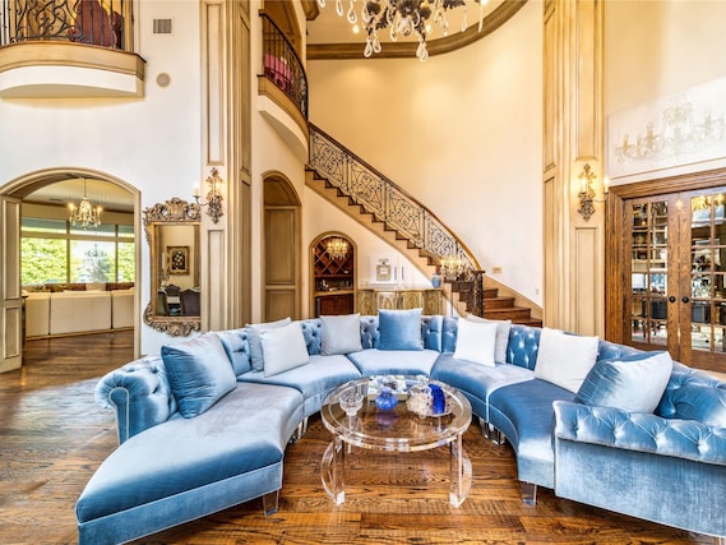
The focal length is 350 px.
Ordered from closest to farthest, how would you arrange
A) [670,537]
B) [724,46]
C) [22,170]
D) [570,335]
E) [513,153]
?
[670,537]
[570,335]
[724,46]
[22,170]
[513,153]

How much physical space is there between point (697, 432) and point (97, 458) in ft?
12.8

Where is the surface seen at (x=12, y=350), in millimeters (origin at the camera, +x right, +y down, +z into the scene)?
(-4840, 1074, 5095)

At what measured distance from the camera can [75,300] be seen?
768cm

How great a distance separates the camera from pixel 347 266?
326 inches

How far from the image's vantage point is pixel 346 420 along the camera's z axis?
7.73 feet

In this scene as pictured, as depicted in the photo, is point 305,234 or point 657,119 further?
point 305,234

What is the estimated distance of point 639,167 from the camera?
184 inches

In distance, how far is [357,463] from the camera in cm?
260

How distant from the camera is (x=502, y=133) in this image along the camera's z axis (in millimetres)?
7236

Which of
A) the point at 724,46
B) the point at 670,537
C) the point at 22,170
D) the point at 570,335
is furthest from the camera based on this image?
the point at 22,170

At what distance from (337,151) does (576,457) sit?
7201 millimetres

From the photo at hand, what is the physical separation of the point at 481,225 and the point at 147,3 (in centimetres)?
664

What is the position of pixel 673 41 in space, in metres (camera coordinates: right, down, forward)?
(4.12, -3.07, 4.42)

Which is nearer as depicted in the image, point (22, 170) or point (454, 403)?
point (454, 403)

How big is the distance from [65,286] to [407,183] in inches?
335

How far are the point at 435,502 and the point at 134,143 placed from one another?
533 centimetres

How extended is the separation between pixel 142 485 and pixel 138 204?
4011mm

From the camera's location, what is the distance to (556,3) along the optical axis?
4.57 metres

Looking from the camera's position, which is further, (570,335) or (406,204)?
(406,204)

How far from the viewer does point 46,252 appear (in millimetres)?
9271

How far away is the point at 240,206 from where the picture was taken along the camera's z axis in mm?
4511

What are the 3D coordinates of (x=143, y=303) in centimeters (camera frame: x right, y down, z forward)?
(-285, 40, 471)
